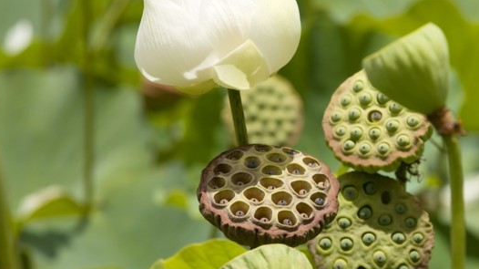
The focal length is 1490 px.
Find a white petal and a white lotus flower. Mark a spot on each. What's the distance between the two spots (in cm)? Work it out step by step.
White petal: pixel (223, 9), depth ≈ 106.3 cm
White lotus flower: pixel (215, 26), depth ≈ 106.5 cm
Gap across the image ≈ 1.4 cm
Depth gap = 106.5 − 106.3 = 0.2 cm
Total distance = √(gap across the image² + depth gap²) = √(1.4² + 0.2²) = 1.4 cm
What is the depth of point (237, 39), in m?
1.076
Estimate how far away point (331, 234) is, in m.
1.110
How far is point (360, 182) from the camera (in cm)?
112.5
